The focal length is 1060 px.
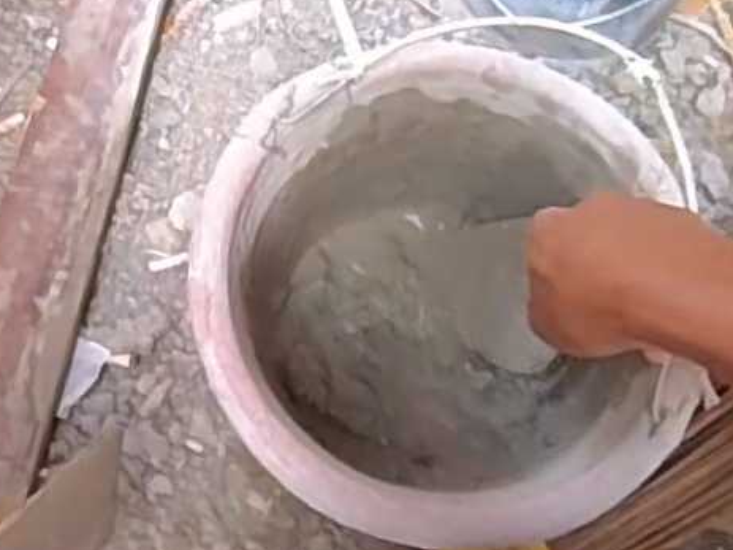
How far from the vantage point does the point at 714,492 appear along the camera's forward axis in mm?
574

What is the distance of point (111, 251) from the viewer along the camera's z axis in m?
0.698

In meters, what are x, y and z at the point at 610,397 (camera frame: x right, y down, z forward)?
(0.123, 0.060, 0.559)

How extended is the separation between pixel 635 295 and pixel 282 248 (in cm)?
24.1

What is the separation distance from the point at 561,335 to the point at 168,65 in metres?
0.414

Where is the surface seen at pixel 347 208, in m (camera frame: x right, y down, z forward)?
(-0.012, -0.041, 0.632)

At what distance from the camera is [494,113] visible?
1.932 ft

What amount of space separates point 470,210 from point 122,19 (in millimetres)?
290

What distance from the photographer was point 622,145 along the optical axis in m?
0.556

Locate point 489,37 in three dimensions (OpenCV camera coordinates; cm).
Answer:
(8.7, -16.9, 74.5)

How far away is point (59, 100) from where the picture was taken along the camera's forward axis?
711 millimetres

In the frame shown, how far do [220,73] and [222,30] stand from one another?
0.036 m

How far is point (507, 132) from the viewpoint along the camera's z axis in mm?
597

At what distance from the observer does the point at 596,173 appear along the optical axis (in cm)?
58.5

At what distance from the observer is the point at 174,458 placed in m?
0.633

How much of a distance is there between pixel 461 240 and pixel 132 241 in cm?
22.0

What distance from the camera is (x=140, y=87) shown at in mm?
725
